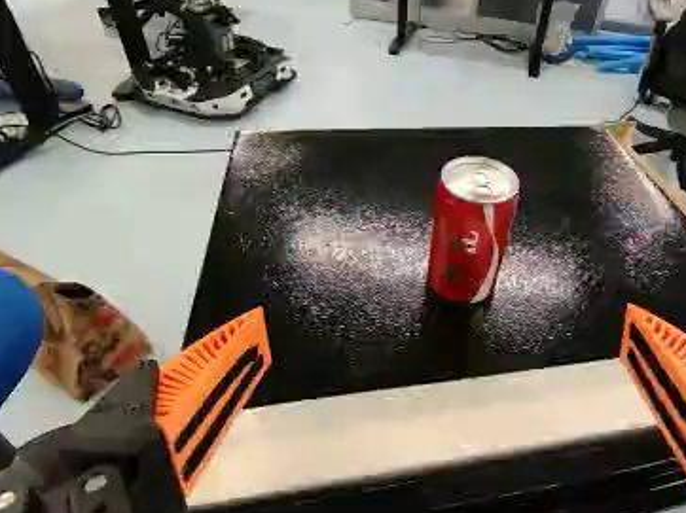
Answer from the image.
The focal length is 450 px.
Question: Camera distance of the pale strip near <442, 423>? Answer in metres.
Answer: 0.285 metres or so.

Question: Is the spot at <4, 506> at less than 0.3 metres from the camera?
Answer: Yes

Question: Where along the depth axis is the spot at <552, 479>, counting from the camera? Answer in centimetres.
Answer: It's about 25.7 centimetres away.

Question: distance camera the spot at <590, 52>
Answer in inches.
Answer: Around 98.9 inches.

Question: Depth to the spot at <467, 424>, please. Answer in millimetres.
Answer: I'd estimate 283 millimetres.

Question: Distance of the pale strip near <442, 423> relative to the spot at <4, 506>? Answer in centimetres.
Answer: Somewhere around 21.9 centimetres.

